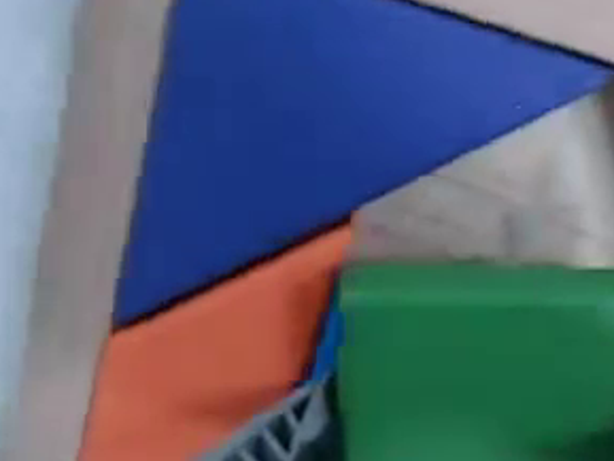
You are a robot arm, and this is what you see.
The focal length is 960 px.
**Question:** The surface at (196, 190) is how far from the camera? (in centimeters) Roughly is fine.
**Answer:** 11

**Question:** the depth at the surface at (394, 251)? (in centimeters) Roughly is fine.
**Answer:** 12

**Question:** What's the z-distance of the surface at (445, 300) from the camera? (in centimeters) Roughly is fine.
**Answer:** 11

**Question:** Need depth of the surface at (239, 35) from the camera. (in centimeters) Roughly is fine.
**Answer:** 10

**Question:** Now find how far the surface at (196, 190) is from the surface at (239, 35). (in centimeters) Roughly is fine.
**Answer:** 2

